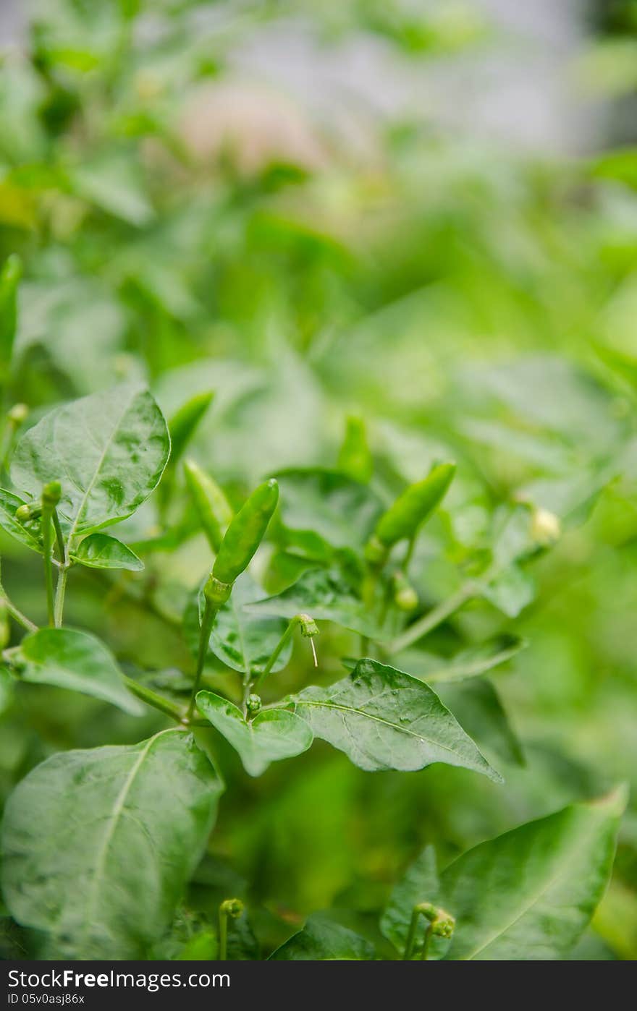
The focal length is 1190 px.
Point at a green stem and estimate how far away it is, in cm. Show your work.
Location: (202, 651)
Edges: (188, 721), (212, 604)
Size in pixels = sqrt((212 - 188)^2 + (721 - 604)^2) = 119 px
Physical size: about 2.3 cm
Distance = focal length * physical size / size in pixels = 1190 * 2.3 / 119 = 23.0 cm
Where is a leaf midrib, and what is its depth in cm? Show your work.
Location: (114, 826)
Edges: (83, 925), (160, 731)
Size in pixels = sqrt((160 - 83)^2 + (925 - 731)^2) = 209 px
Physical size: about 3.7 cm
Distance = focal length * physical size / size in pixels = 1190 * 3.7 / 209 = 21.1 cm
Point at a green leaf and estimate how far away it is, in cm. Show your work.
Location: (388, 722)
Edges: (293, 696), (499, 777)
Size in pixels = sqrt((499 - 293)^2 + (777 - 696)^2) = 221 px
Physical size: about 4.2 cm
Distance = focal length * physical size / size in pixels = 1190 * 4.2 / 221 = 22.6 cm
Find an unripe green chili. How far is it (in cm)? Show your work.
Location: (233, 564)
Edges: (187, 718), (269, 479)
Size in pixels = sqrt((269 - 187)^2 + (718 - 479)^2) = 253 px
Physical size: about 4.7 cm
Distance = focal length * physical size / size in pixels = 1190 * 4.7 / 253 = 22.1 cm
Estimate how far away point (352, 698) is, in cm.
23.1
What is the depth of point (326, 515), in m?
0.271
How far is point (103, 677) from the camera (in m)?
0.209
